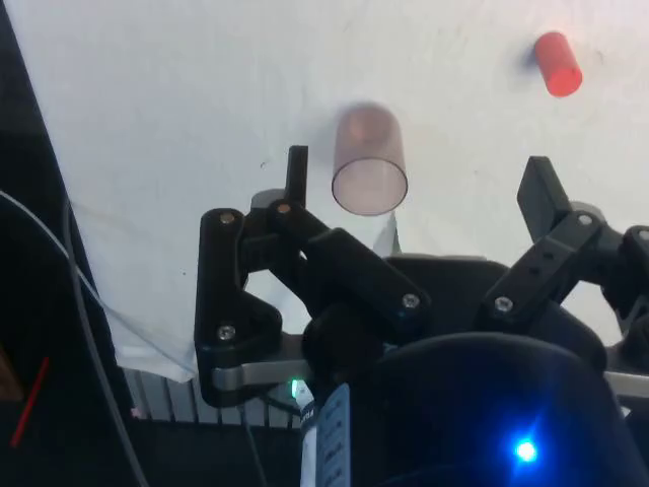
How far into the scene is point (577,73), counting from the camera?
Point (577,73) sits 50.3cm from the camera.
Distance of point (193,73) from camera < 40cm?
No.
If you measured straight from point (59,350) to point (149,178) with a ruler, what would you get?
In the real scene, point (59,350) and point (149,178) are separated by 64.3cm, point to point.
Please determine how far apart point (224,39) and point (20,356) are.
Point (20,356) lies at a distance from point (224,39) of about 87.2cm.
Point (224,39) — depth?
Looking through the camera, point (224,39) is about 55.0cm away.
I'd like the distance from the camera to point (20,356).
From the lens, point (20,356) is about 116.7cm away.
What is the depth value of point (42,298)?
The depth of point (42,298) is 125.6cm.
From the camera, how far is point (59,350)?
The range from the camera to point (59,350) is 116.7cm.
